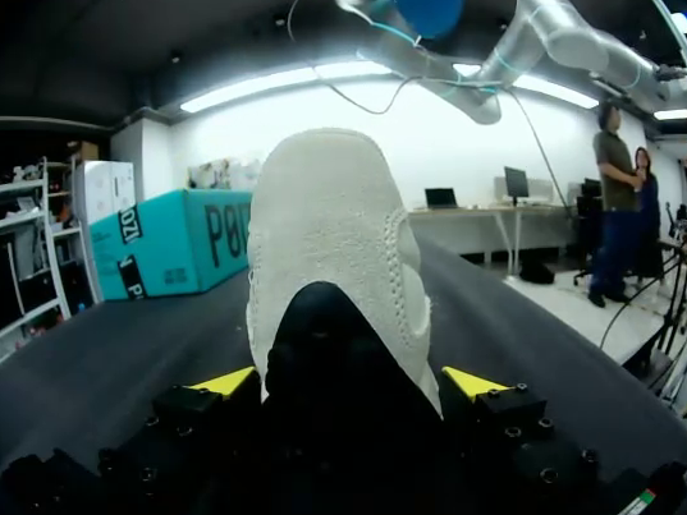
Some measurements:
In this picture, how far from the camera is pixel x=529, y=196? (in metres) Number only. 2.75
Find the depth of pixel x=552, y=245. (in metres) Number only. 2.98
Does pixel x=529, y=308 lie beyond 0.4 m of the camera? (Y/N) N
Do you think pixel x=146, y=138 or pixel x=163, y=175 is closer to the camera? pixel x=146, y=138
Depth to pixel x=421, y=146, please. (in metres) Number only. 2.99
